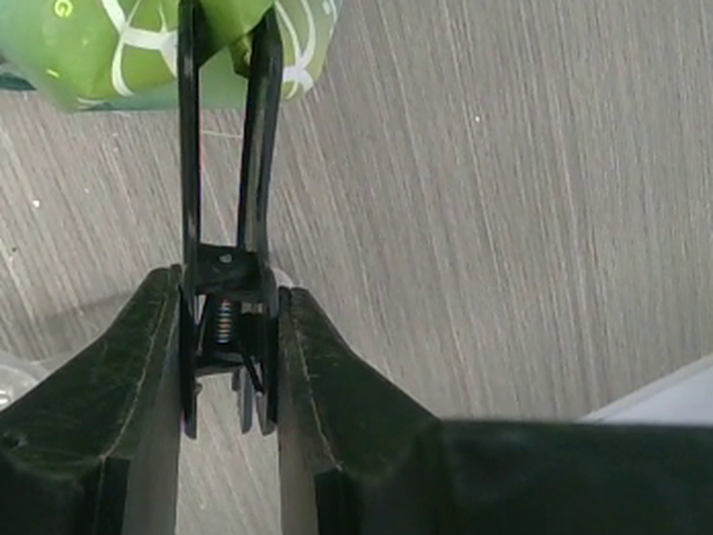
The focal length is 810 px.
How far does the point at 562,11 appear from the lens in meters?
0.388

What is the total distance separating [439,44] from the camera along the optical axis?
1.199ft

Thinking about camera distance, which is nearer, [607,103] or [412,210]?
[412,210]

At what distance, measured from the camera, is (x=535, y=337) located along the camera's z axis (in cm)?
45.5

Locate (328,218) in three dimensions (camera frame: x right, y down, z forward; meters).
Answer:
(-0.013, -0.023, 0.372)

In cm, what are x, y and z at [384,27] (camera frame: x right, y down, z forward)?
(1.2, -10.5, 35.0)

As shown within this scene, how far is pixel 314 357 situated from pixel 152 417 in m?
0.026

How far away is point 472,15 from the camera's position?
368 millimetres

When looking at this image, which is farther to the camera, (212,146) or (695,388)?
(695,388)

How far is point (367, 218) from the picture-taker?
0.381 m

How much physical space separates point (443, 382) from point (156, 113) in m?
0.212

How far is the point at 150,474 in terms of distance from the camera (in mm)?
73

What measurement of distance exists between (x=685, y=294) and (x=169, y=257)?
0.308 metres

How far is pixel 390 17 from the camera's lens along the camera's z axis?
1.148 feet

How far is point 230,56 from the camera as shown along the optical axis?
0.433 feet

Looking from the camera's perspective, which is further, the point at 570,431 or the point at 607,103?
the point at 607,103

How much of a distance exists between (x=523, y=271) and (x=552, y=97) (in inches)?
3.59

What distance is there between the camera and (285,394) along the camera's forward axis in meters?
0.097

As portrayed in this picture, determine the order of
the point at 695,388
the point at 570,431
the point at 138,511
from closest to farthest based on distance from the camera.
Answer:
the point at 570,431 < the point at 138,511 < the point at 695,388

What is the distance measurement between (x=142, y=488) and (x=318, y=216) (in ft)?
1.009

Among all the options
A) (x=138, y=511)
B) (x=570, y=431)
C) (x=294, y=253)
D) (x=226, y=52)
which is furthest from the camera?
(x=294, y=253)

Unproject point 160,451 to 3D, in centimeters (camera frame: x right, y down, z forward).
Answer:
(-2.0, 1.9, 8.2)

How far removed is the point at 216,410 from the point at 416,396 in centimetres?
11.0
